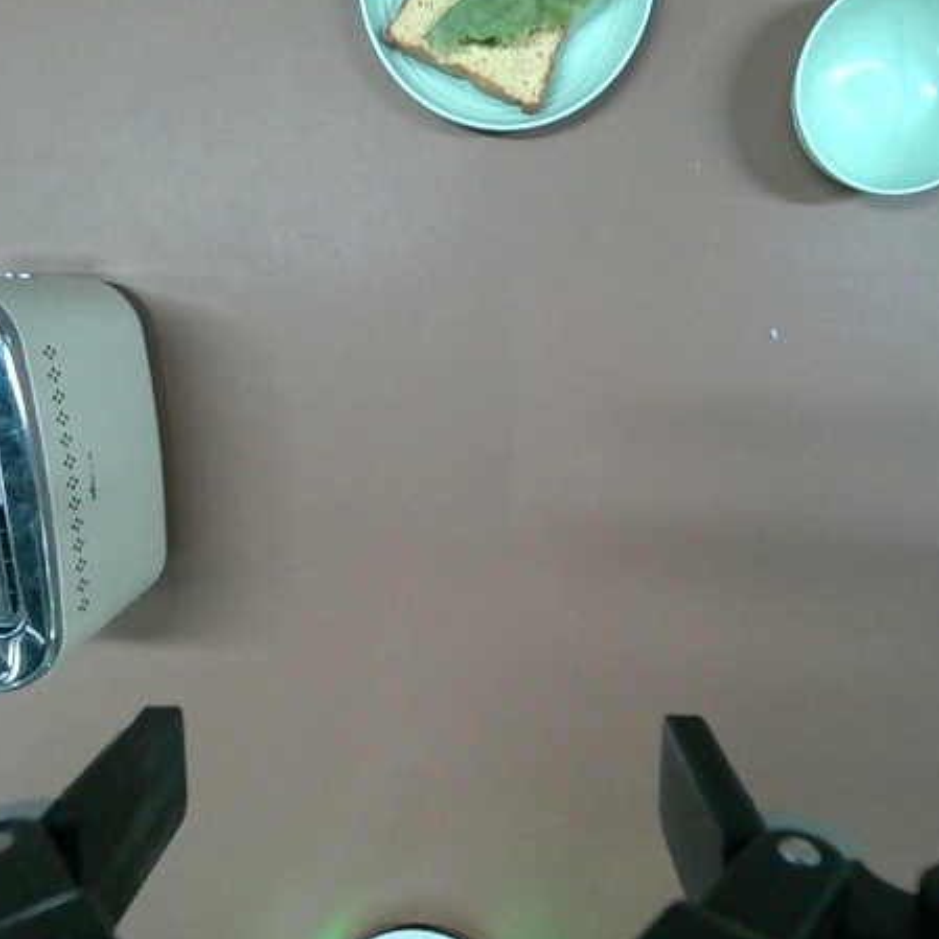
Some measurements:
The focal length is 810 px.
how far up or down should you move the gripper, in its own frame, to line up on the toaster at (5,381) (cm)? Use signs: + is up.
7.6
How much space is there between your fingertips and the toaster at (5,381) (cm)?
39.6
